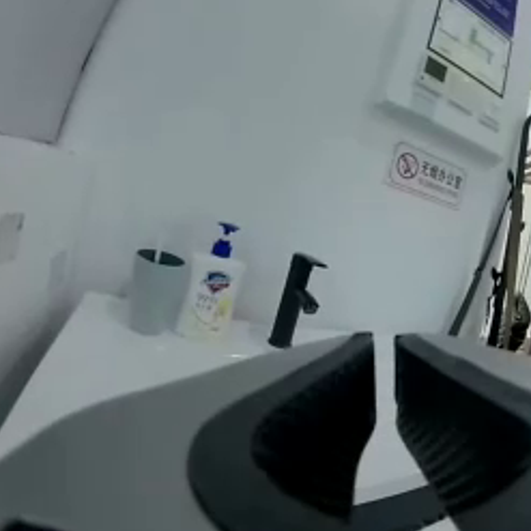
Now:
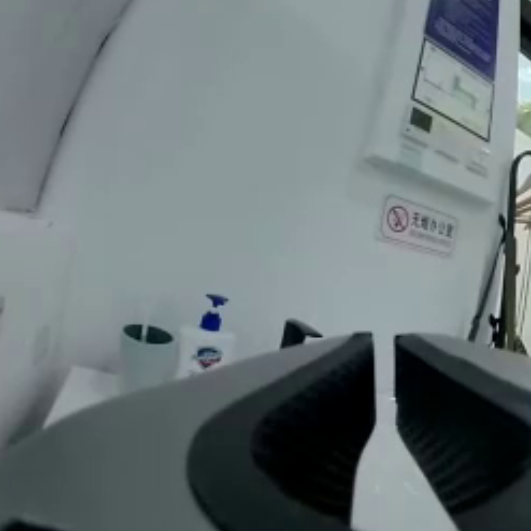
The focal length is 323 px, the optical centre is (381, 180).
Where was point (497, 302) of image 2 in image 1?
[500, 256]
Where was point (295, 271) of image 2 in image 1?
[305, 209]
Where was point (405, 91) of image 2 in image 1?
[420, 40]
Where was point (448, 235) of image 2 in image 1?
[456, 186]
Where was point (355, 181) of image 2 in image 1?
[367, 125]
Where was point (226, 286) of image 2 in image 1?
[238, 214]
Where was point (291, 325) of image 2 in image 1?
[298, 258]
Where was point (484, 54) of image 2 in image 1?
[504, 10]
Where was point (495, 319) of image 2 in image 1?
[497, 273]
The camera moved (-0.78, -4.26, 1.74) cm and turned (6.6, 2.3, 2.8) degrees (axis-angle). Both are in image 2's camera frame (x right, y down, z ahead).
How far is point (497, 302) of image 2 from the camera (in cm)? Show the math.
Match in image 1: (500, 256)
Lens distortion: too large to triangulate
Estimated depth ≈ 87.7 cm
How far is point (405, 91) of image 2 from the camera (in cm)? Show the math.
Match in image 1: (420, 40)
Lens distortion: too large to triangulate
Estimated depth ≈ 81.6 cm
